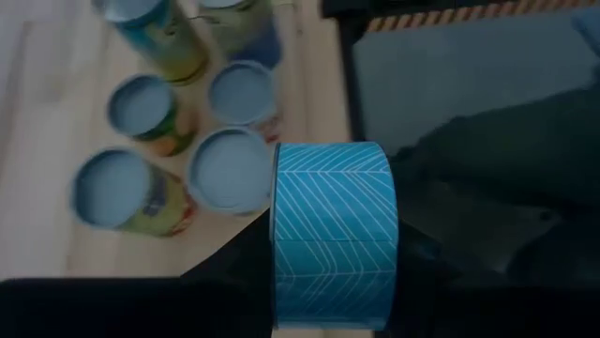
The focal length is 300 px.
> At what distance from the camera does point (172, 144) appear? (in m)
0.308 m.
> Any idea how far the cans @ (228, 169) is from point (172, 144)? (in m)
0.112 m.
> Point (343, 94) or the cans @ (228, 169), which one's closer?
The cans @ (228, 169).
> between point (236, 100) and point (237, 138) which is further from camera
Point (236, 100).
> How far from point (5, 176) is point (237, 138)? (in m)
0.368 m.
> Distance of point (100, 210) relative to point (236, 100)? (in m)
0.143 m.
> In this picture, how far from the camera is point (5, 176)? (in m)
0.388 m.
